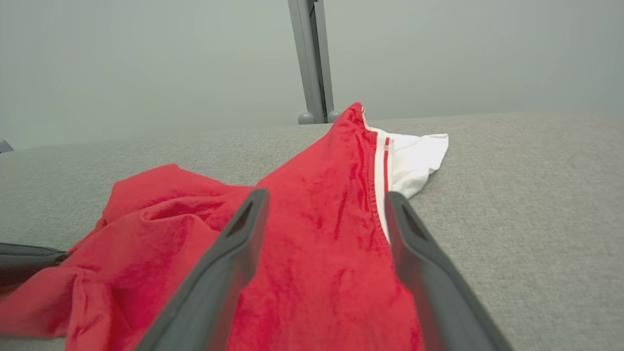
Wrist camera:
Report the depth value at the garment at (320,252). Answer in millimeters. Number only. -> 199
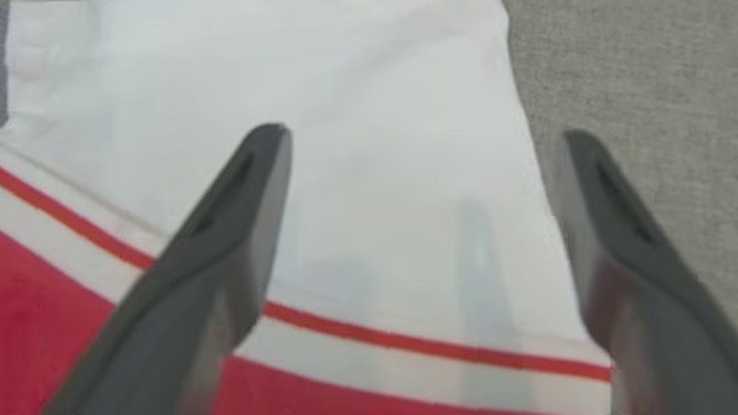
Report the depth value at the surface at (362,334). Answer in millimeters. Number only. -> 164
